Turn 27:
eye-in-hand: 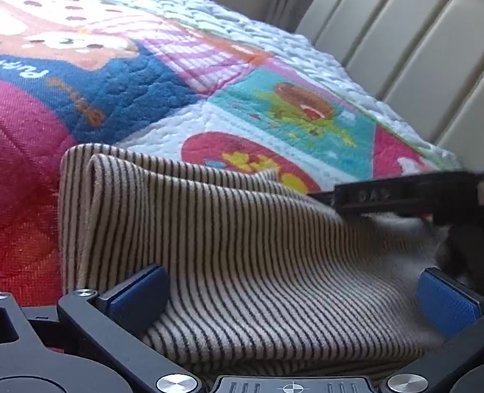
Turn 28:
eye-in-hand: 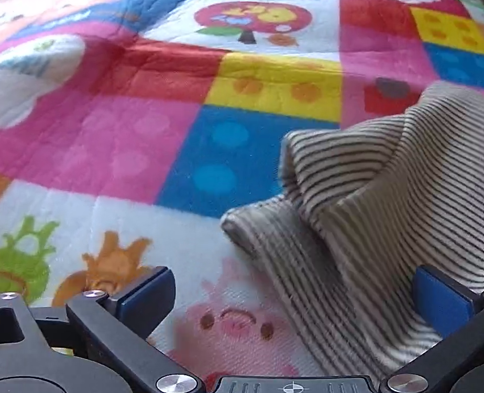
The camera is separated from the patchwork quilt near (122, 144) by 23.9 centimeters.
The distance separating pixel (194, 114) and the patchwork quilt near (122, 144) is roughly 5.4 centimeters.
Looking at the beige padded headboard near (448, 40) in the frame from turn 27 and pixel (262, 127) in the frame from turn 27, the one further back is the beige padded headboard near (448, 40) in the frame from turn 27.
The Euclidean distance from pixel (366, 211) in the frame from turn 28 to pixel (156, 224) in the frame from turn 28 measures 10.2 centimeters.
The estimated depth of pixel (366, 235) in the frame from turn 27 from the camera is 21.2 centimeters.
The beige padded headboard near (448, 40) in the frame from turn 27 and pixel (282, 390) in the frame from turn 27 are 81.3 centimeters apart.
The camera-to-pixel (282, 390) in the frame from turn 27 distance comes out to 6.1 centimeters.
